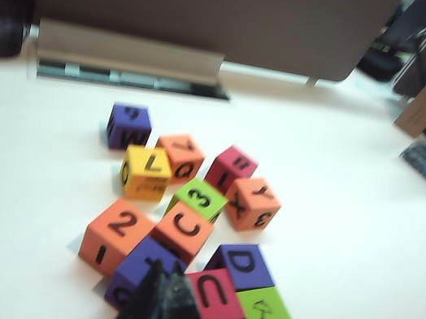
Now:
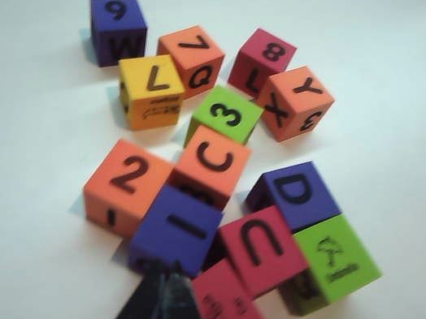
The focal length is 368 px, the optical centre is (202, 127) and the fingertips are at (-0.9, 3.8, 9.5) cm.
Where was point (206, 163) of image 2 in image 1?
[179, 228]
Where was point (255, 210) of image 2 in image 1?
[211, 269]
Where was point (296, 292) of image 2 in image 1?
out of view
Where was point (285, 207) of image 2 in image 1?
[234, 271]
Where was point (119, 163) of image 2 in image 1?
[116, 214]
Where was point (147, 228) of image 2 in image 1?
[129, 262]
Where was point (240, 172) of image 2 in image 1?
[204, 241]
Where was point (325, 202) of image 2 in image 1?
[264, 275]
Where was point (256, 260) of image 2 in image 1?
[206, 303]
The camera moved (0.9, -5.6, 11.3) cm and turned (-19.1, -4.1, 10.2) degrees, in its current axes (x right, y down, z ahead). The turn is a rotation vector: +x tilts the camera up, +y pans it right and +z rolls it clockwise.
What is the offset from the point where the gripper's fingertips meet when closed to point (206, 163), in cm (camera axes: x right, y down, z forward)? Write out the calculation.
Match in image 1: (179, 228)
Lens distortion: small
With the camera's turn undone = (179, 228) rotated by (19.1, 4.1, -10.2) degrees = (213, 103)
Shift in y = 103 - 163 = -60 px
Pixels from centre = 103 - 127 = -24 px
Depth = (focal length · move down - pixels from centre · move ahead) / shift = (368 · (-5.6) - (-24) · 11.3) / (-60) = (-2060.8 - (-271.2)) / (-60) = -1789.6 / (-60) = 29.8 cm
Right of the camera = (x - centre x) · depth / focal length = (206 - 202) · 29.8 / 368 = 0.3 cm
Down from the camera = (y - centre y) · depth / focal length = (163 - 127) · 29.8 / 368 = 2.9 cm
From the fingertips = (right, down, depth) - fingertips = (0.3, 2.9, 29.8) - (-0.9, 3.8, 9.5) = (1.2, -0.9, 20.3) cm
Between the fingers? no
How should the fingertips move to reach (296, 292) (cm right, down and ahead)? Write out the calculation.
Match in image 1: out of view, so can't triangulate
Estimated depth ≈ 28.9 cm
Right of the camera = (x - centre x) · depth / focal length = (296 - 202) · 28.9 / 368 = 7.4 cm
Down from the camera = (y - centre y) · depth / focal length = (292 - 127) · 28.9 / 368 = 13.0 cm
From the fingertips = (right, down, depth) - fingertips = (7.4, 13.0, 28.9) - (-0.9, 3.8, 9.5) = (8.3, 9.2, 19.4) cm
Between the fingers? no
